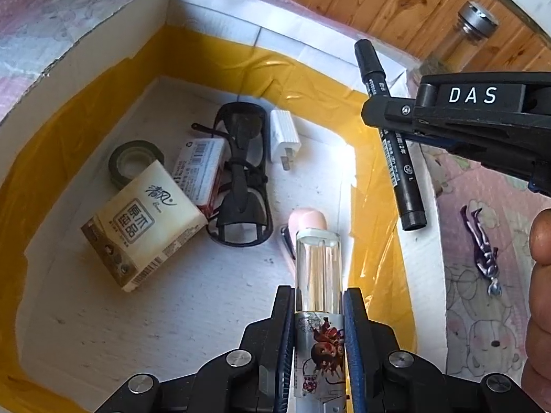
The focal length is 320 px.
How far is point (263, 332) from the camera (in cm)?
9.4
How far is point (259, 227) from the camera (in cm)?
23.3
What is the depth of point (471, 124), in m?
0.097
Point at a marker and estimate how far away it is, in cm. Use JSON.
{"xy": [391, 143], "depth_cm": 17.3}
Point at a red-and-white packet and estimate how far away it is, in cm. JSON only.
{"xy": [201, 170], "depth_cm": 23.6}
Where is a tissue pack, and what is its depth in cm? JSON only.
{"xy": [143, 232], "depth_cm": 18.4}
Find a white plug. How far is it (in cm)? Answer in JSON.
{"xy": [284, 138], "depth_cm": 27.9}
